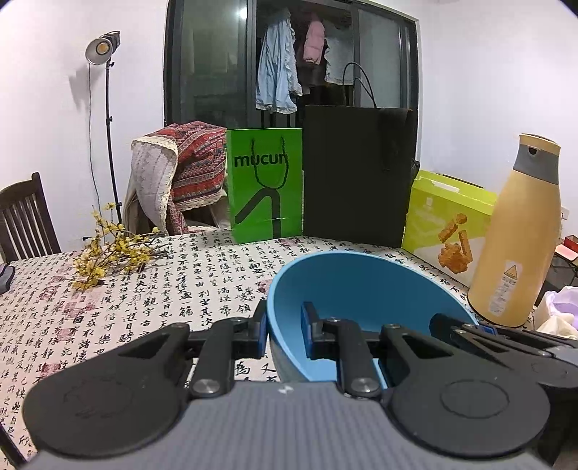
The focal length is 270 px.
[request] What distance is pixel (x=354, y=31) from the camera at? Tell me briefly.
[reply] The depth is 1.86 m.
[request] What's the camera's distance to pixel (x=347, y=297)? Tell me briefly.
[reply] It's 0.22 m away.
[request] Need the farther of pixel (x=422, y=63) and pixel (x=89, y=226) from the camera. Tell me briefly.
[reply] Pixel (x=422, y=63) is farther.
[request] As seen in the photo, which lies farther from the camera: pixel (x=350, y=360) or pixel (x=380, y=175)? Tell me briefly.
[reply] Pixel (x=380, y=175) is farther.
